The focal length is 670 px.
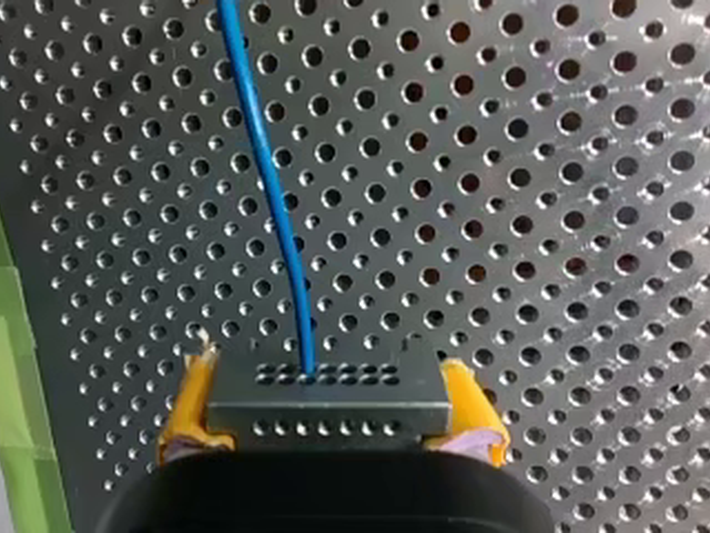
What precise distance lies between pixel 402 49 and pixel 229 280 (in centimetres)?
13.1

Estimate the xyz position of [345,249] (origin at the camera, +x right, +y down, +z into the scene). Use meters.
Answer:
(-0.005, -0.008, 0.305)

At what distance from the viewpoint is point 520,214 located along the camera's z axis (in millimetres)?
287

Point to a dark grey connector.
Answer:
[329, 398]

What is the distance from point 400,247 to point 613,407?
4.67 inches

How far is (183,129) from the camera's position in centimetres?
30.3

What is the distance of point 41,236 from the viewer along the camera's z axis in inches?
13.09

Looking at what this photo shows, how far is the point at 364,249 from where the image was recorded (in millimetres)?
304

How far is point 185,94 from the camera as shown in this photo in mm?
298

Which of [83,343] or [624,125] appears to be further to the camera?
[83,343]

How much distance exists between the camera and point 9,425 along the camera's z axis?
0.372m

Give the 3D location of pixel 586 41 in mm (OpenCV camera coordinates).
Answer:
(88, -86, 265)

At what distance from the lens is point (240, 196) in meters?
0.307

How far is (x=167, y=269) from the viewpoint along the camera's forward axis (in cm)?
32.5

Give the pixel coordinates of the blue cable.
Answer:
(274,189)

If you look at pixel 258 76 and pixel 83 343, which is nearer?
pixel 258 76

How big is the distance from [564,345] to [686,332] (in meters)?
0.048

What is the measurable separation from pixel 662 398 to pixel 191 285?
8.69 inches

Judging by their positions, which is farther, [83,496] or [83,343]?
[83,496]
